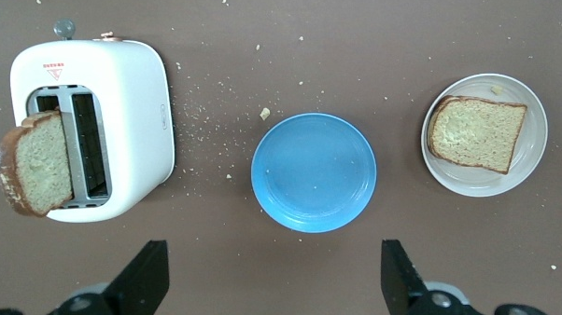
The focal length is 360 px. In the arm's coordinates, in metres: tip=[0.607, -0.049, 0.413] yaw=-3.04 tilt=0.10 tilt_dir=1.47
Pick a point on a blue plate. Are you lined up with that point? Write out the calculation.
Blue plate: at (313, 174)
Going straight down, the gripper lands at: (297, 102)
Gap right in the picture ~ 0.023 m
Gap up in the picture ~ -0.118 m
Picture right, in the arm's axes = (cos(yaw), sin(yaw)) = (cos(-3.04), sin(-3.04)) = (-0.995, -0.101)
Picture up, in the arm's axes = (-sin(yaw), cos(yaw)) = (0.101, -0.995)
Move = gap right * picture right + gap up * picture up = 0.023 * (-0.995, -0.101) + (-0.118) * (0.101, -0.995) = (-0.035, 0.115) m
New position = tip + move = (0.607, -0.049) + (-0.035, 0.115) = (0.572, 0.066) m
Length of the move = sqrt((-0.035)**2 + 0.115**2) = 0.120 m
Lined up (within 0.02 m)? 0.120 >= 0.02, so no
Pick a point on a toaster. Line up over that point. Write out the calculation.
Toaster: at (105, 83)
Going straight down, the gripper lands at: (297, 102)
Gap right in the picture ~ -0.216 m
Gap up in the picture ~ 0.051 m
Picture right, in the arm's axes = (cos(yaw), sin(yaw)) = (cos(-3.04), sin(-3.04)) = (-0.995, -0.101)
Picture up, in the arm's axes = (-sin(yaw), cos(yaw)) = (0.101, -0.995)
Move = gap right * picture right + gap up * picture up = -0.216 * (-0.995, -0.101) + 0.051 * (0.101, -0.995) = (0.220, -0.029) m
New position = tip + move = (0.607, -0.049) + (0.220, -0.029) = (0.827, -0.078) m
Length of the move = sqrt(0.220**2 + (-0.029)**2) = 0.222 m
Lined up before the move (within 0.02 m)? 0.222 >= 0.02, so no
